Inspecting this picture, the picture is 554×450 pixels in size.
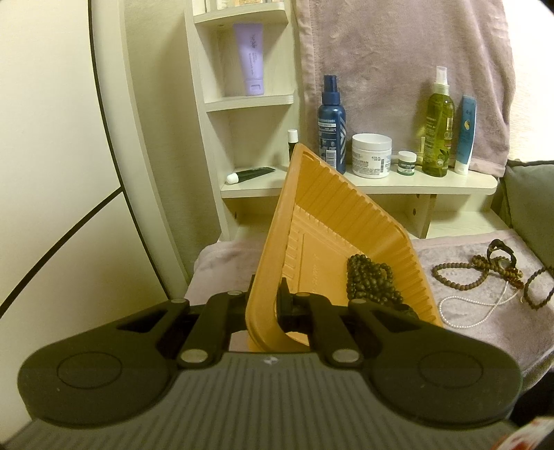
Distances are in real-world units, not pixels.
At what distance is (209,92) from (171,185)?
9.00 inches

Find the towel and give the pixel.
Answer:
[481,311]

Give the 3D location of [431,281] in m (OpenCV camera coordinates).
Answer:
(0.218, 0.083, 0.294)

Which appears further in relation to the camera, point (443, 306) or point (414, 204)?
point (414, 204)

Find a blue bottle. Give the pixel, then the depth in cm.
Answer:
(331,122), 33.6 cm

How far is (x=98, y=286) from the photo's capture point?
369 mm

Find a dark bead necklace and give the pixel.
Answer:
(370, 281)

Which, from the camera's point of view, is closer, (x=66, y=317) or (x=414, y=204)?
(x=66, y=317)

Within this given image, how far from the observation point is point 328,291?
24.8 cm

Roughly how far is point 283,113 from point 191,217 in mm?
285

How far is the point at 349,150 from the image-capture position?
388mm

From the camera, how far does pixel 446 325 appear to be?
23.2 cm

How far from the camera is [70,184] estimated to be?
0.312 metres

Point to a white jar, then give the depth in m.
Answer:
(372, 155), 0.345 m

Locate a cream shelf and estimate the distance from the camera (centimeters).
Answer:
(380, 186), 34.5 centimeters

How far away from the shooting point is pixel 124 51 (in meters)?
0.319

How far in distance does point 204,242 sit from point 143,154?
23.8cm

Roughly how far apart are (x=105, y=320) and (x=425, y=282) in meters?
0.509

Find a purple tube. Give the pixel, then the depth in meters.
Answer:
[249, 59], 0.301 meters

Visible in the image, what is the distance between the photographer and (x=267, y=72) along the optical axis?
0.360 metres

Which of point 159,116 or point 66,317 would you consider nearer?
point 66,317

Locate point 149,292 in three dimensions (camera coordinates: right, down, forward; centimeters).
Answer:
(-27.3, 16.4, 52.5)

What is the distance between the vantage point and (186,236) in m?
0.555
